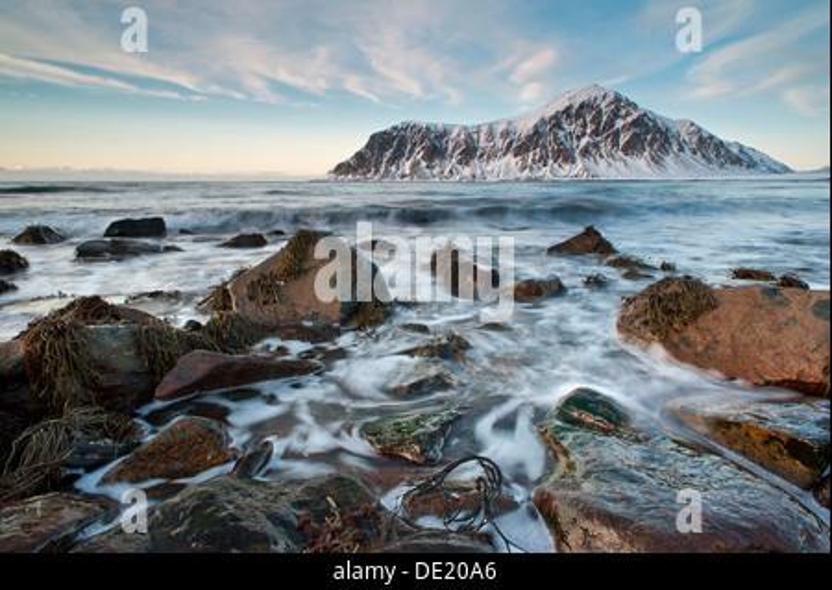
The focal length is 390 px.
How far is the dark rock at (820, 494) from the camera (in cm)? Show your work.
Opposite edges: (827, 476), (827, 509)
True size ~ 18.3 cm
Size in the image = 509 - 476 = 33 px
Depth = focal length * true size / size in the image = 390 * 18.3 / 33 = 216.3 cm
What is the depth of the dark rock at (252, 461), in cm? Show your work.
Opposite edges: (232, 473), (273, 444)
True size ~ 31.6 cm
Size in the image = sqrt((273 - 232)**2 + (473 - 444)**2) = 50 px
Depth = focal length * true size / size in the image = 390 * 31.6 / 50 = 246.5 cm
